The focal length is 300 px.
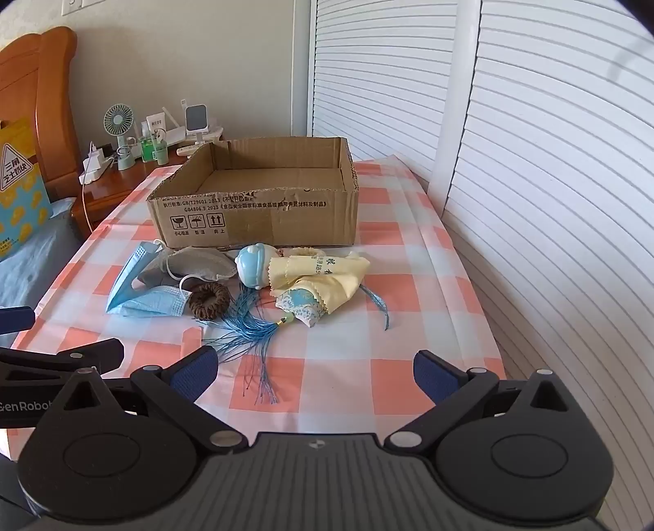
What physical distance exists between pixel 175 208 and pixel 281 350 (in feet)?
0.68

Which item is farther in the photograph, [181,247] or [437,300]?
[181,247]

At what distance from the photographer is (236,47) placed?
81.6 centimetres

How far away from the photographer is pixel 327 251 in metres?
0.37

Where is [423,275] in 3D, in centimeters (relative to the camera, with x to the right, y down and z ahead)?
(12.2, -0.5, 33.4)

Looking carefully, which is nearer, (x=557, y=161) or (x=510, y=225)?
(x=557, y=161)

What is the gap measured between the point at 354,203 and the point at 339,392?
0.664ft

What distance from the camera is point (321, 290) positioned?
0.28 metres

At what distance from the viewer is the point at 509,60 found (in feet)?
0.87

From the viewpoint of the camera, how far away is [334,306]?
285mm

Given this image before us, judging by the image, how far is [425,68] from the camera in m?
0.46

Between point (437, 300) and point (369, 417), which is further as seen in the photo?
point (437, 300)

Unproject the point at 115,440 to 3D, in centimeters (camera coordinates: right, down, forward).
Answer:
(-4.2, 3.4, 4.7)

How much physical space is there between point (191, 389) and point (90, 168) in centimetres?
95.6

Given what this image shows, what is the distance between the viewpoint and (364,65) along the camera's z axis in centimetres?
63.7

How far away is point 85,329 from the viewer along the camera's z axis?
0.27 metres

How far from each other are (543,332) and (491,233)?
16.8cm

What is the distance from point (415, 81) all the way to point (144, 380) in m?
0.65

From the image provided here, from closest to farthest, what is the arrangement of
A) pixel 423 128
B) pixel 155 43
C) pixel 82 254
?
pixel 82 254
pixel 423 128
pixel 155 43

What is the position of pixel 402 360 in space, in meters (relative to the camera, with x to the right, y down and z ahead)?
(0.074, 0.070, 0.251)

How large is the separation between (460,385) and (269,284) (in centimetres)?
24.7

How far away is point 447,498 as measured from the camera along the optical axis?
0.04 metres

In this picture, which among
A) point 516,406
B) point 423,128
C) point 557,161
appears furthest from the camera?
point 423,128
